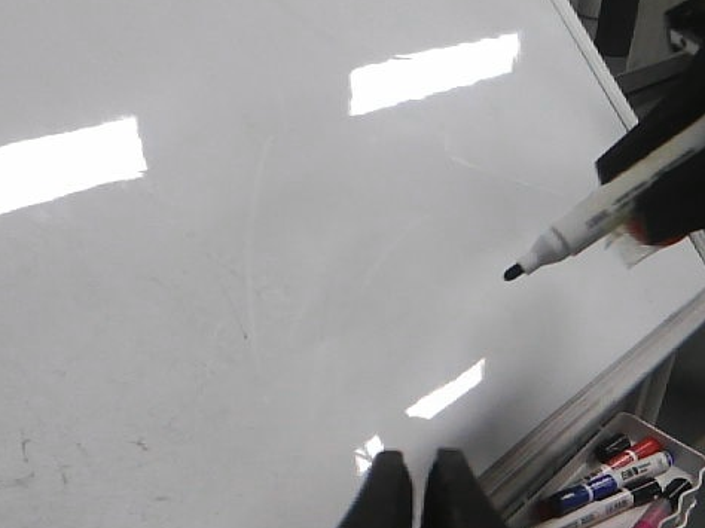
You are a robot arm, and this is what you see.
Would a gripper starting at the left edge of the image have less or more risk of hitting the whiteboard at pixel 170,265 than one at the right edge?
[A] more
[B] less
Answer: [A] more
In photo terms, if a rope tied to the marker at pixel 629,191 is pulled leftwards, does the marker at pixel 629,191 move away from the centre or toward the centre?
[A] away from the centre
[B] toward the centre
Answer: [B] toward the centre
